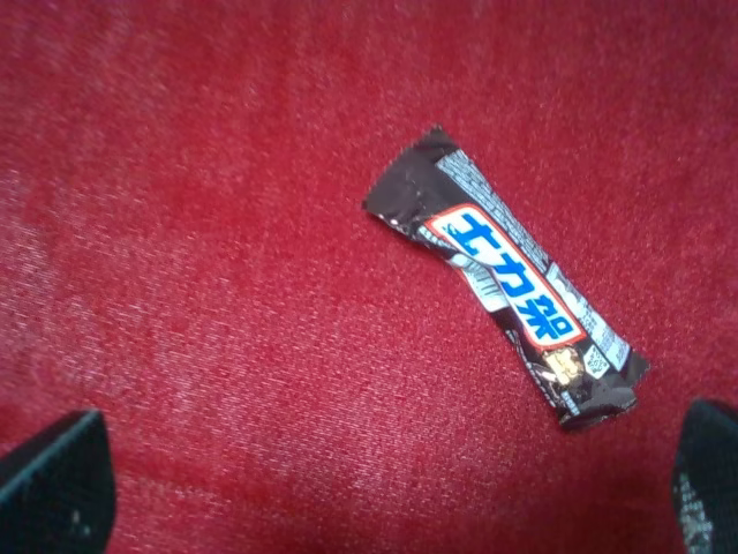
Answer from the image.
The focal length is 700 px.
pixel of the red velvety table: (208, 230)
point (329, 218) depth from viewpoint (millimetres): 251
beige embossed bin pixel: not in frame
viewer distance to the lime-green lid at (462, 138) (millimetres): not in this picture
